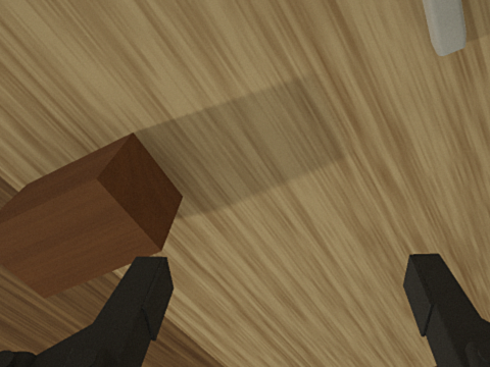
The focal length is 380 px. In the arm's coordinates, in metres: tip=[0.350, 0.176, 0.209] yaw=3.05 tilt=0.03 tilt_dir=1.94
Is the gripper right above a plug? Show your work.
Plug: at (445, 24)
Spot straight below the gripper: (285, 110)
Gap right in the image ≈ 0.074 m
Gap up in the image ≈ 0.045 m
Image right, in the arm's axes = (cos(yaw), sin(yaw)) = (cos(3.05), sin(3.05)) = (-0.996, 0.091)
Image up, in the arm's axes = (-sin(yaw), cos(yaw)) = (-0.091, -0.996)
Move = gap right × image right + gap up × image up = 0.074 × (-0.996, 0.091) + 0.045 × (-0.091, -0.996) = (-0.078, -0.038) m
Goal = tip + move = (0.350, 0.176) + (-0.078, -0.038) = (0.272, 0.138) m
Distance to move = √((-0.078)² + (-0.038)²) = 0.087 m
Lined up (within 0.02 m)? 0.087 ≥ 0.02, so no
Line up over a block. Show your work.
Block: at (84, 218)
Spot straight below the gripper: (285, 110)
Gap right in the image ≈ -0.093 m
Gap up in the image ≈ -0.035 m
Image right, in the arm's axes = (cos(yaw), sin(yaw)) = (cos(3.05), sin(3.05)) = (-0.996, 0.091)
Image up, in the arm's axes = (-sin(yaw), cos(yaw)) = (-0.091, -0.996)
Move = gap right × image right + gap up × image up = -0.093 × (-0.996, 0.091) + (-0.035) × (-0.091, -0.996) = (0.096, 0.026) m
Goal = tip + move = (0.350, 0.176) + (0.096, 0.026) = (0.446, 0.202) m
Distance to move = √(0.096² + 0.026²) = 0.099 m
Lined up before the move (within 0.02 m)? 0.099 ≥ 0.02, so no
